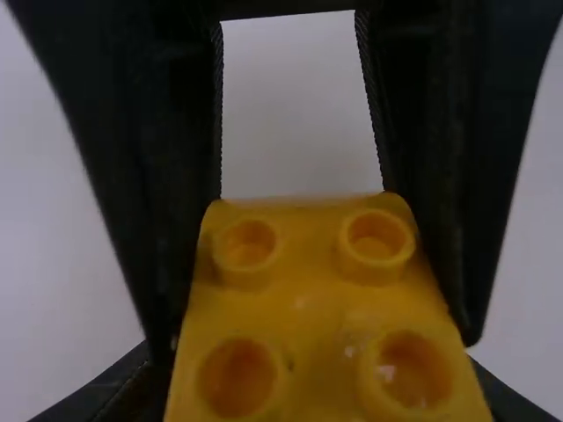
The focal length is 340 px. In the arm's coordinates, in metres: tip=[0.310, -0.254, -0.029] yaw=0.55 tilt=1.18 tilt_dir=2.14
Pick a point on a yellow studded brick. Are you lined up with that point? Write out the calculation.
Yellow studded brick: at (308, 304)
Going straight down, the gripper lands at: (290, 338)
Gap right in the image: about 0.005 m
Gap up in the image: about -0.015 m (as if seen from straight overhead; perspective puts the point's pixel above the landing spot)
Image right, in the arm's axes = (cos(yaw), sin(yaw)) = (cos(0.55), sin(0.55)) = (0.853, 0.523)
Image up, in the arm's axes = (-sin(yaw), cos(yaw)) = (-0.523, 0.853)
Move = gap right * image right + gap up * image up = 0.005 * (0.853, 0.523) + (-0.015) * (-0.523, 0.853) = (0.012, -0.010) m
Goal = tip + move = (0.310, -0.254) + (0.012, -0.010) = (0.322, -0.264) m
Length of the move = sqrt(0.012^2 + (-0.010)^2) = 0.016 m
Lined up (within 0.02 m)? 0.016 < 0.02, so yes
